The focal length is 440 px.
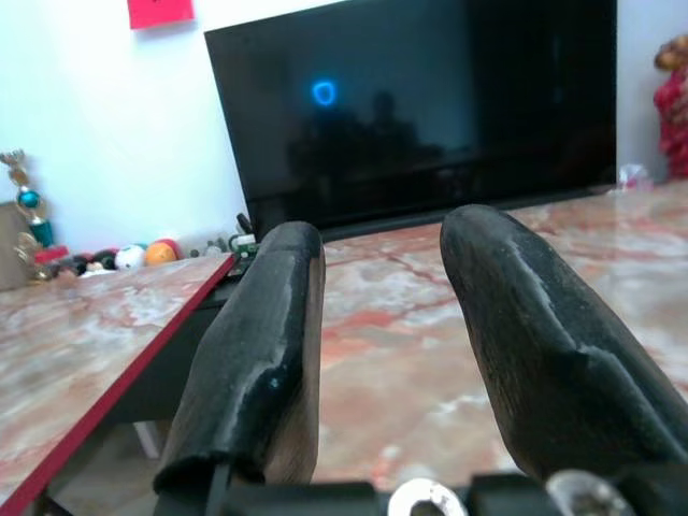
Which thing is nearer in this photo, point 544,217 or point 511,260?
point 511,260

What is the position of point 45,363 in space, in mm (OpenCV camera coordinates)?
(-379, 136, 544)

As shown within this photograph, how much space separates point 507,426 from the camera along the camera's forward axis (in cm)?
7.3

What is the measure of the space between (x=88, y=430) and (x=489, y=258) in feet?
1.531

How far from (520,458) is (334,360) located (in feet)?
1.209

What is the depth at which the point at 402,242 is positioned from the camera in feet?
2.584

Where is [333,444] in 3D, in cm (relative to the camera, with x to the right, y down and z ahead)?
(-0.8, 13.8, 31.7)

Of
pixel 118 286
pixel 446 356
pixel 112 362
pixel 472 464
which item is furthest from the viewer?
pixel 118 286

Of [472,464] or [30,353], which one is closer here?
[472,464]

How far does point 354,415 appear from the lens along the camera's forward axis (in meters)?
0.346

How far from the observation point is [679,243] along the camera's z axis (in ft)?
1.741

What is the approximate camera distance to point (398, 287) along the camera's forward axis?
22.84 inches

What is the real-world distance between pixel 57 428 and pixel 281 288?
1.456 ft

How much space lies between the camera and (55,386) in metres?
0.479

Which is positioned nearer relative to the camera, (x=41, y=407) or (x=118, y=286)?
(x=41, y=407)

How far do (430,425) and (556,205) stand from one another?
0.661 m

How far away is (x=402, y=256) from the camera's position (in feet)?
2.311

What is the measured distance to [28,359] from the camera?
572 mm

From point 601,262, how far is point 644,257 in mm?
47

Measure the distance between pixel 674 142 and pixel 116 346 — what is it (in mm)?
1466

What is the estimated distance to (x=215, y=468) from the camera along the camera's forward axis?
59 mm

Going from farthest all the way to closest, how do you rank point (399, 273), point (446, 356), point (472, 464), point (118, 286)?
point (118, 286) → point (399, 273) → point (446, 356) → point (472, 464)

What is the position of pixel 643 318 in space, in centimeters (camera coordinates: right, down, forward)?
(26.9, 5.6, 38.8)
